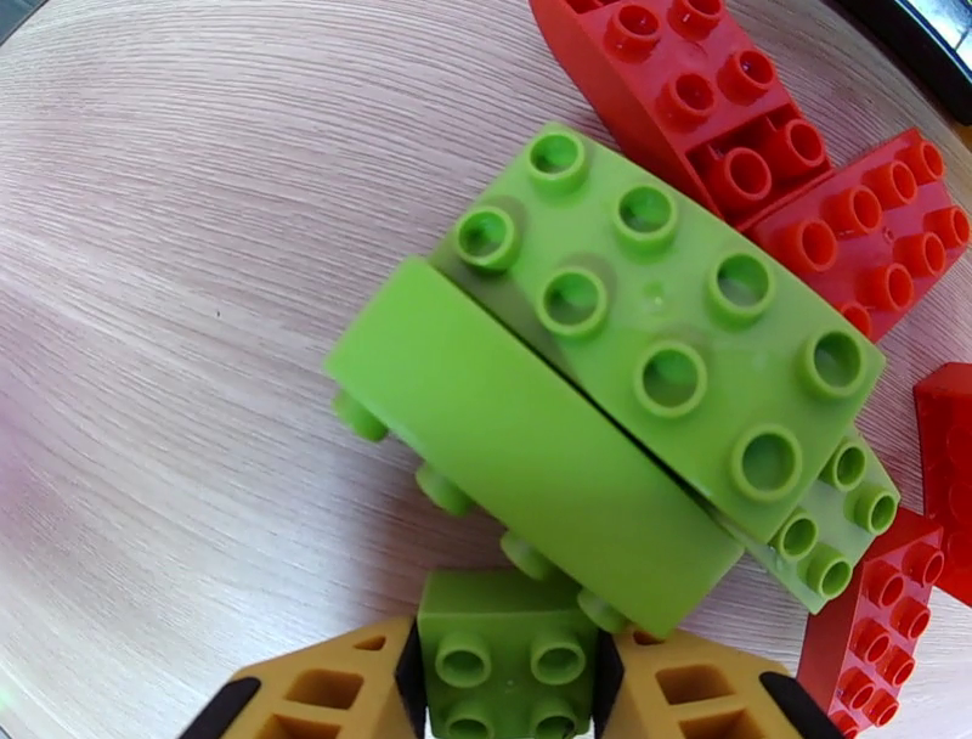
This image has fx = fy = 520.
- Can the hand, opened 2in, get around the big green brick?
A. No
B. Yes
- B
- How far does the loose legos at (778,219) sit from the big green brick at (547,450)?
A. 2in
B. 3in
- A
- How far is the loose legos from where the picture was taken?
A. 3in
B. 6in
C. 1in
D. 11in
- A
